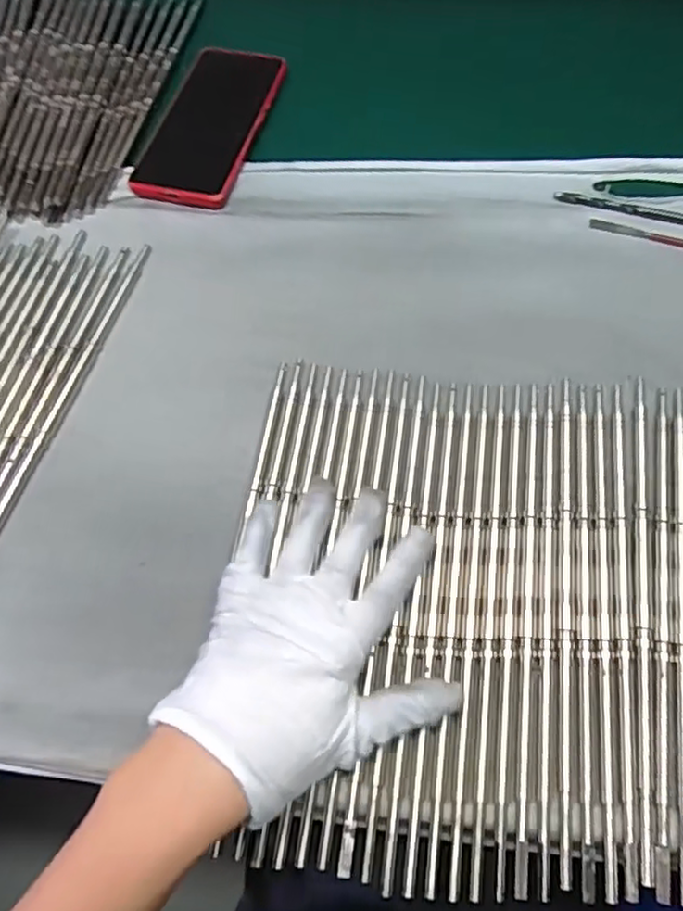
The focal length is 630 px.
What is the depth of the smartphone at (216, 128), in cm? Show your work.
Edges: (243, 51), (172, 203)
Real size parallel to the image plane ≈ 13.2 cm
Size in the image = sqrt((243 - 172)^2 + (203 - 51)^2) = 168 px
Distance = focal length * real size / size in the image = 630 * 13.2 / 168 = 49.5 cm
